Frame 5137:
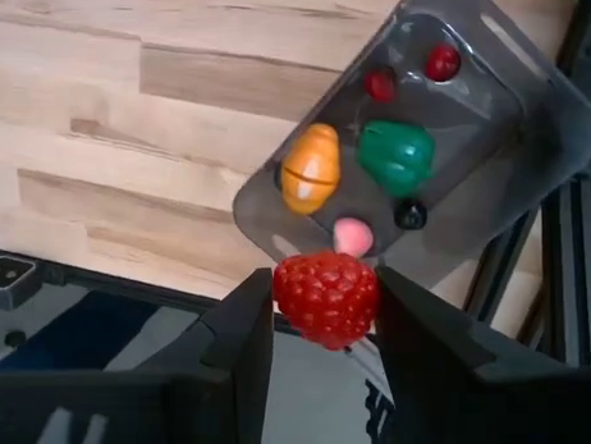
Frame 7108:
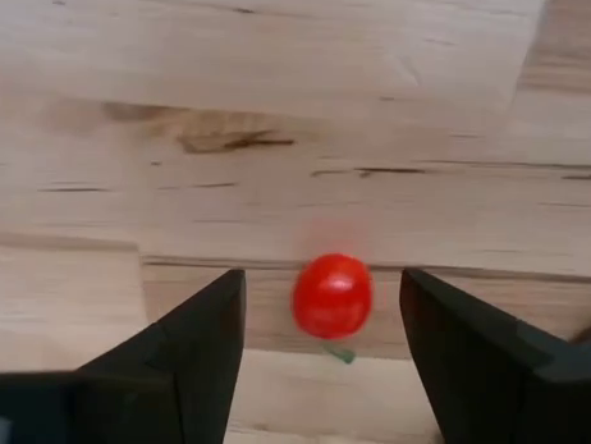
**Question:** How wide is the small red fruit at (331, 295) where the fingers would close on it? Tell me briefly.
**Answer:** roughly 25 mm

